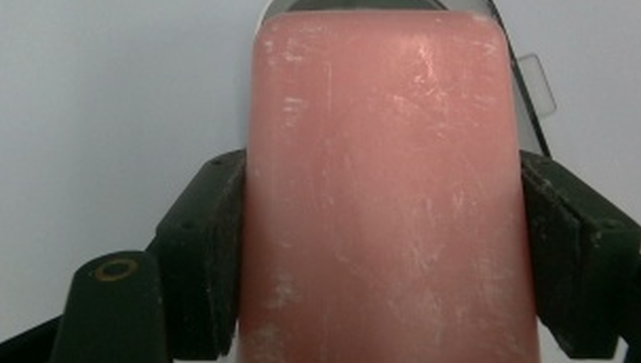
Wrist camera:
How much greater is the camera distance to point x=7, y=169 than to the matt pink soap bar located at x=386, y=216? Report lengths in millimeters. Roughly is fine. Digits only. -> 125
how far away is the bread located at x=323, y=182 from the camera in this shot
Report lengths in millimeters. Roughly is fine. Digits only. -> can't see any bread
